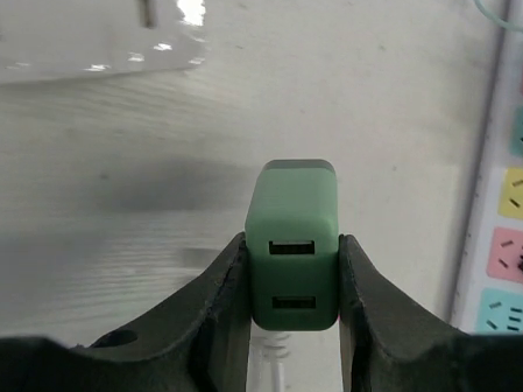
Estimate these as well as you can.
1. What sign is the long white plastic power strip's horizontal offset from centre if rightward counts as positive, negative or positive?
Positive
2. With the camera looking straight north, which compass direction, west or east, leads from the long white plastic power strip toward the green plug?
West
3. Looking from the bottom of the picture upward, is the green plug seen earlier than the long white plastic power strip?
No
4. Suppose a cable pulls the green plug and the long white plastic power strip toward the lens at the same speed. Does the long white plastic power strip arrive first?
No
